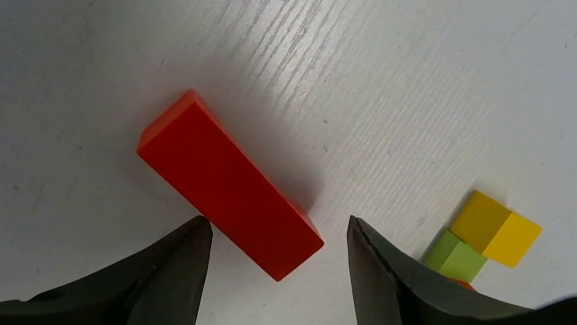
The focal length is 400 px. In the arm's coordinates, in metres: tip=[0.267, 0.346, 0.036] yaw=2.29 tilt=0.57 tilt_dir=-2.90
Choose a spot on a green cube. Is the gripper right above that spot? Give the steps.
Green cube: pixel (449, 257)
Going straight down, the gripper lands at: (278, 225)
Error right in the image: about 0.089 m
Error up in the image: about -0.034 m
Image right, in the arm's axes = (cos(yaw), sin(yaw)) = (cos(2.29), sin(2.29)) = (-0.659, 0.752)
Image up, in the arm's axes = (-sin(yaw), cos(yaw)) = (-0.752, -0.659)
Move = error right * image right + error up * image up = 0.089 * (-0.659, 0.752) + (-0.034) * (-0.752, -0.659) = (-0.033, 0.089) m
Goal = tip + move = (0.267, 0.346) + (-0.033, 0.089) = (0.234, 0.435) m
Length of the move = sqrt((-0.033)^2 + 0.089^2) = 0.095 m
Lined up (within 0.02 m)? 0.095 >= 0.02, so no
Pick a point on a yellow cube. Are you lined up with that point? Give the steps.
Yellow cube: pixel (497, 231)
Going straight down, the gripper lands at: (278, 225)
Error right in the image: about 0.102 m
Error up in the image: about -0.017 m
Image right, in the arm's axes = (cos(yaw), sin(yaw)) = (cos(2.29), sin(2.29)) = (-0.659, 0.752)
Image up, in the arm's axes = (-sin(yaw), cos(yaw)) = (-0.752, -0.659)
Move = error right * image right + error up * image up = 0.102 * (-0.659, 0.752) + (-0.017) * (-0.752, -0.659) = (-0.054, 0.088) m
Goal = tip + move = (0.267, 0.346) + (-0.054, 0.088) = (0.213, 0.434) m
Length of the move = sqrt((-0.054)^2 + 0.088^2) = 0.103 m
Lined up (within 0.02 m)? 0.103 >= 0.02, so no
